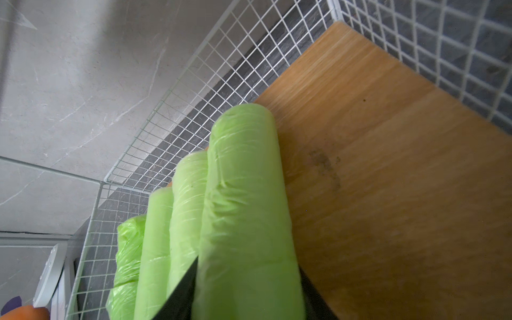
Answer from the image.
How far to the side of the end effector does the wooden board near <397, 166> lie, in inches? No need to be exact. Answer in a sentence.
The lateral move that lines the hand up with the wooden board near <397, 166> is 3in to the right.

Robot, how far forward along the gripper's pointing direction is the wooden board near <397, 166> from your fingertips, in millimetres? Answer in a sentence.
The approach-axis offset between the TCP and the wooden board near <397, 166> is 19mm.

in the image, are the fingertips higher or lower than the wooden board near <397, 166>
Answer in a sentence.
In the image, the fingertips appear lower than the wooden board near <397, 166>.

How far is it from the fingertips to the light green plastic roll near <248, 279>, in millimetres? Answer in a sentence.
The straight-line distance between the gripper tips and the light green plastic roll near <248, 279> is 30mm.

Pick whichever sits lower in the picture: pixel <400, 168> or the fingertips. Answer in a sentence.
The fingertips are lower in the picture.

